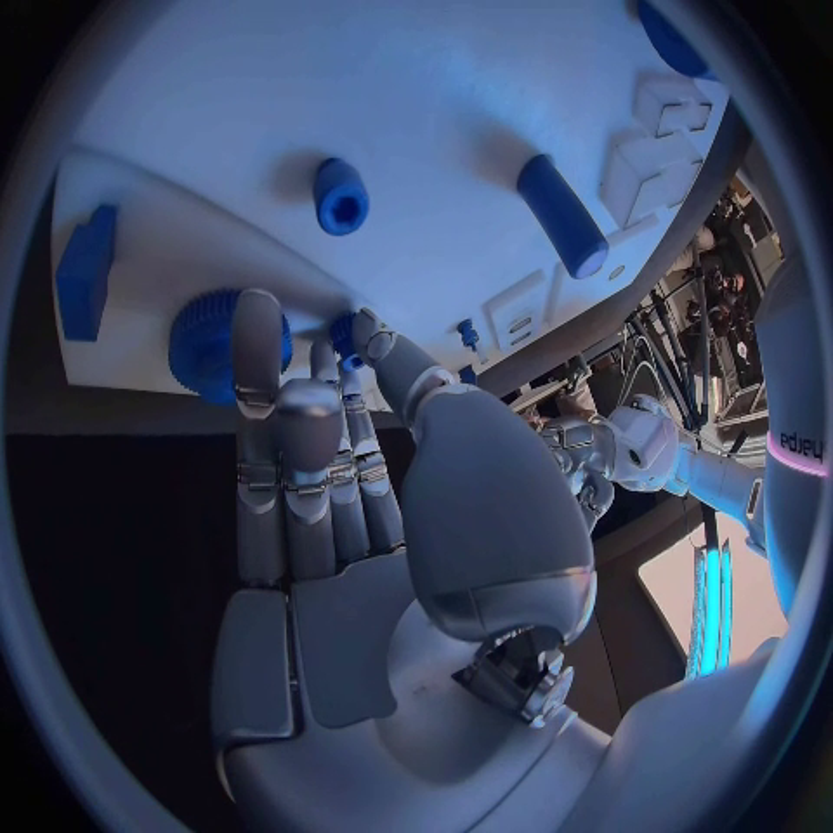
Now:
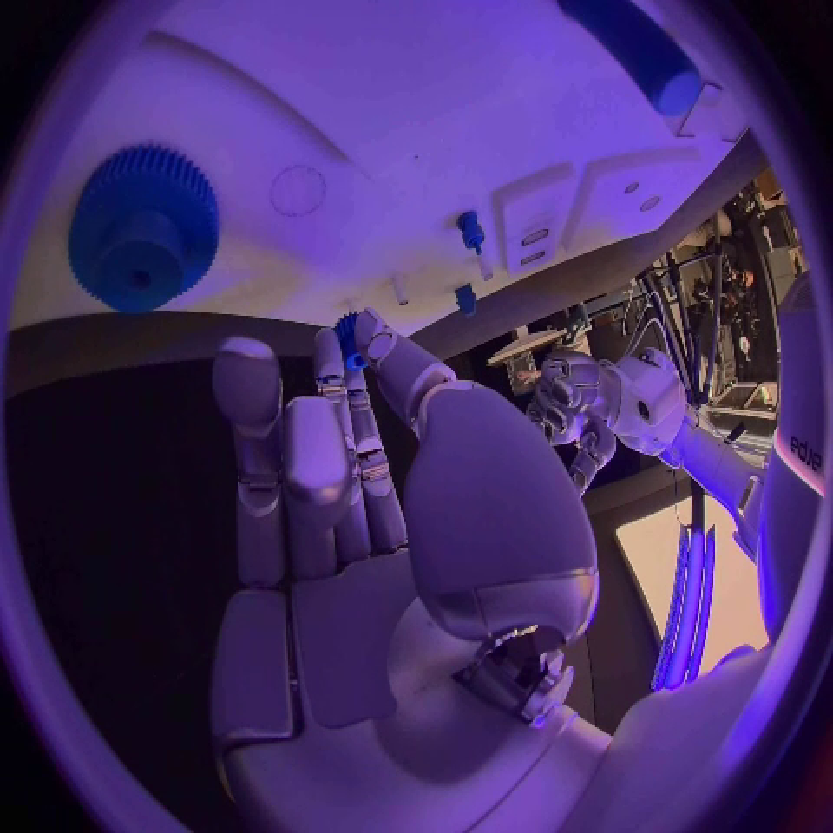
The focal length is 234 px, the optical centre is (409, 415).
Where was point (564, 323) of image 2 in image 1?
[565, 374]
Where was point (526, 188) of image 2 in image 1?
[508, 296]
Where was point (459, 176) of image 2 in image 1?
[456, 301]
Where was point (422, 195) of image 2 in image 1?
[431, 317]
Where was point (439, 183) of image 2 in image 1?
[443, 307]
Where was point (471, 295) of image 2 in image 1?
[472, 373]
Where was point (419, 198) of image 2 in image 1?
[428, 319]
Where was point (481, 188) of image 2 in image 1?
[474, 304]
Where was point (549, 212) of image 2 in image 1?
[528, 307]
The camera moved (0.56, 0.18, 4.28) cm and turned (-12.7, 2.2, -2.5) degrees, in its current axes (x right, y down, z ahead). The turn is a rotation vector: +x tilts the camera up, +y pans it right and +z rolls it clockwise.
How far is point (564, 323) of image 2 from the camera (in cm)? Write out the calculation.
In image 1: (565, 374)
Lens distortion: too large to triangulate
Depth by eye ≈ 124.0 cm
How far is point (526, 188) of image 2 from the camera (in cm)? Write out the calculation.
In image 1: (508, 296)
Lens distortion: too large to triangulate
Depth by eye ≈ 10.0 cm
